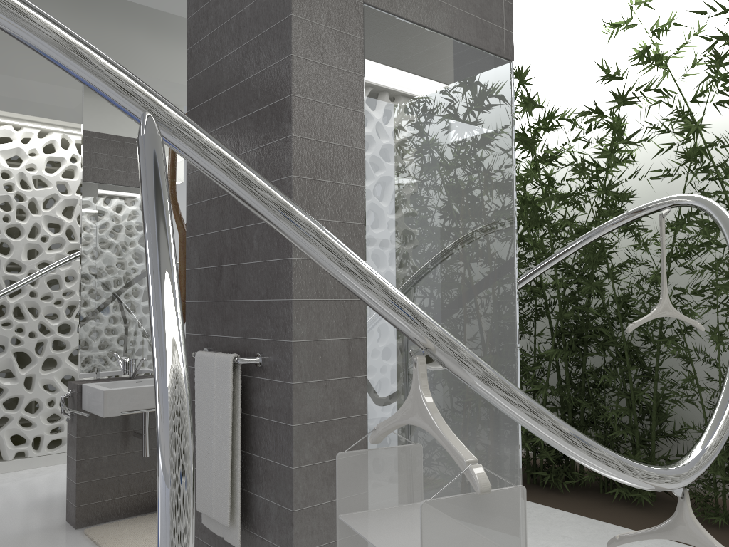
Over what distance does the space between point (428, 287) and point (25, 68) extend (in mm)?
4736

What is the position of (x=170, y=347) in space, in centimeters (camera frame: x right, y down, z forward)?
(-23, 9, 74)

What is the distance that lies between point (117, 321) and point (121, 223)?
629 millimetres

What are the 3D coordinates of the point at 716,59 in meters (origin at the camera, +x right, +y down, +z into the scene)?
(2.26, -1.37, 4.05)

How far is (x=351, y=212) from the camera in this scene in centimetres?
220

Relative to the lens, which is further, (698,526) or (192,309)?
(192,309)

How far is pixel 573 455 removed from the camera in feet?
4.42

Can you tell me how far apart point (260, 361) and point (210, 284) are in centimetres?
48

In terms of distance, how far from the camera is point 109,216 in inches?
159

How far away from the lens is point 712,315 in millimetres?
4919

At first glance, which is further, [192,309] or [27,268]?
[27,268]

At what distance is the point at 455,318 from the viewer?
2.53 meters

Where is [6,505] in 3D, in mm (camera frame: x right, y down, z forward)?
(-2370, 1535, 4183)

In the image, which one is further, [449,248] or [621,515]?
[621,515]

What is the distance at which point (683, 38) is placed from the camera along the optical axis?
16.9 ft

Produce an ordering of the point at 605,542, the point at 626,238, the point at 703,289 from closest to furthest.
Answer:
the point at 605,542, the point at 703,289, the point at 626,238

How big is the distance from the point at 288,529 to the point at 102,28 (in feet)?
17.8

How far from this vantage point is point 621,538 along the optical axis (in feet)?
5.61

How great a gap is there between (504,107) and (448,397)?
1291 millimetres

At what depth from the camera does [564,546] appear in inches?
149

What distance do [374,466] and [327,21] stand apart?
1.53 metres

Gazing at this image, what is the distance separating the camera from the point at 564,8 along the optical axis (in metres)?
5.99

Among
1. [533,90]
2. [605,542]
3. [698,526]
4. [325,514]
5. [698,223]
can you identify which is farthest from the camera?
[533,90]
